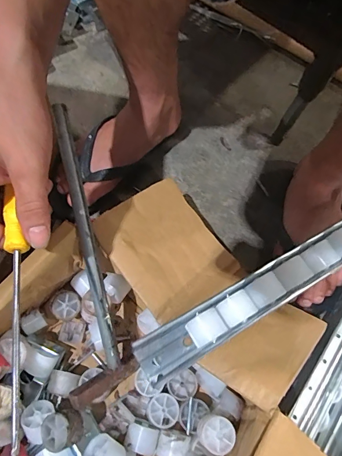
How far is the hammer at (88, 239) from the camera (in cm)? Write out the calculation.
Opposite edges: (65, 107), (80, 410)
Actual size parallel to the image plane: about 32.6 cm
Size in the image = sqrt((80 - 65)^2 + (410 - 107)^2) = 303 px
Focal length: about 340 px
Depth = focal length * actual size / size in the image = 340 * 32.6 / 303 = 36.6 cm
